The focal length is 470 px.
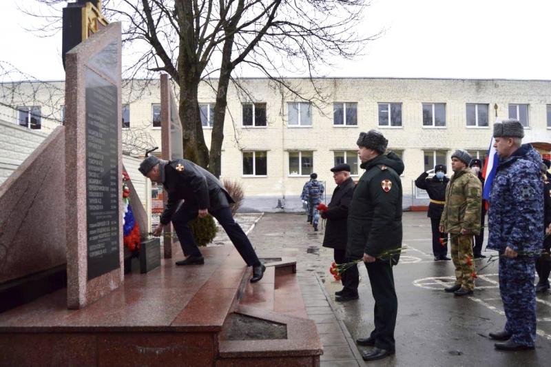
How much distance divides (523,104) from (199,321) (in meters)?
31.6

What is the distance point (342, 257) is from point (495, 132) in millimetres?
2934

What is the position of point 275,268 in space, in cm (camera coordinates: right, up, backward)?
(1, -132, -739)

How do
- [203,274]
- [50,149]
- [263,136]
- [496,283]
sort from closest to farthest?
[50,149]
[203,274]
[496,283]
[263,136]

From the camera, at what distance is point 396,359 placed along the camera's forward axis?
163 inches

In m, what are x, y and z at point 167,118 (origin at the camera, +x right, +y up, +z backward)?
(-1.64, 0.99, -7.15)

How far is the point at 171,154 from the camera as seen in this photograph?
750cm

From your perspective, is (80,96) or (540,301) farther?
(540,301)

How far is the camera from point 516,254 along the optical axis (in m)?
4.10

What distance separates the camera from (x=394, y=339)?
4324 millimetres

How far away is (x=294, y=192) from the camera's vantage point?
28.4 metres

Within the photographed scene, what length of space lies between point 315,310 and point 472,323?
178 cm

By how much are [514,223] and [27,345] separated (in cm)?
407

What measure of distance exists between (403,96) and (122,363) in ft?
91.9

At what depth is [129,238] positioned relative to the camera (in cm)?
582

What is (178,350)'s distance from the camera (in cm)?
338

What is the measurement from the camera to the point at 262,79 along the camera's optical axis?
27984 millimetres

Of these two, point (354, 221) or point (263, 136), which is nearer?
point (354, 221)

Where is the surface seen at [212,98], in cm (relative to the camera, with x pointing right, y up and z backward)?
(-376, 508, -2812)

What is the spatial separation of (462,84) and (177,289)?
28600mm

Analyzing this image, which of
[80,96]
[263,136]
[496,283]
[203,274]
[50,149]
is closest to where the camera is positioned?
[80,96]

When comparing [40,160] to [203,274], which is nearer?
[40,160]

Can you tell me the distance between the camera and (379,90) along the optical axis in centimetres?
2891
